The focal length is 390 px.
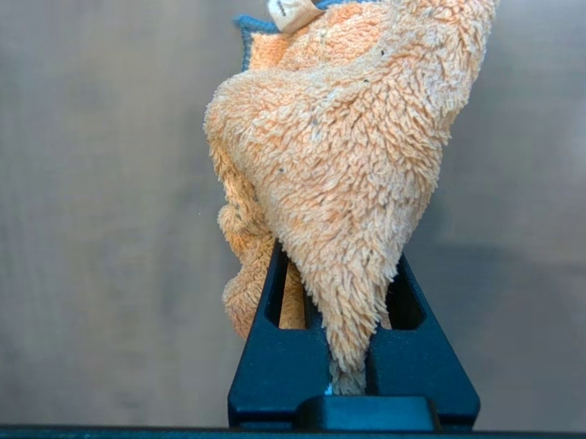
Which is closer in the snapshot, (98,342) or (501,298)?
(501,298)

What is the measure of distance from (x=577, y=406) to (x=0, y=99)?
28.5cm

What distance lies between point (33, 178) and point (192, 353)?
4.76 inches

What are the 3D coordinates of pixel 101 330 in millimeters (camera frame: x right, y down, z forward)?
(-112, 65, 231)

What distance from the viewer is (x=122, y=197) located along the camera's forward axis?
0.594 feet

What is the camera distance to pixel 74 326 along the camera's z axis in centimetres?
23.5

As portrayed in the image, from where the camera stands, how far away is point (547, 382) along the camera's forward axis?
0.550 ft

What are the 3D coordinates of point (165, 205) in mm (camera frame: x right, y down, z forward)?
(-57, -6, 177)

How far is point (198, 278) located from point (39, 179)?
0.290 feet

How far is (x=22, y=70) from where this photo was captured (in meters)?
0.163

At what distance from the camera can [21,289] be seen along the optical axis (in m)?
0.230

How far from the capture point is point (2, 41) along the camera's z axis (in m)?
0.159

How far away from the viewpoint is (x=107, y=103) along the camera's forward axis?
6.35 inches

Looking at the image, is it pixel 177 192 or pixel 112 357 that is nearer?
pixel 177 192

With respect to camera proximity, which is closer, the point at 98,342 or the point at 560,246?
the point at 560,246

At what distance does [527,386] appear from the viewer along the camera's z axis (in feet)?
0.562

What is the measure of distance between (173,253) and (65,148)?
67 millimetres

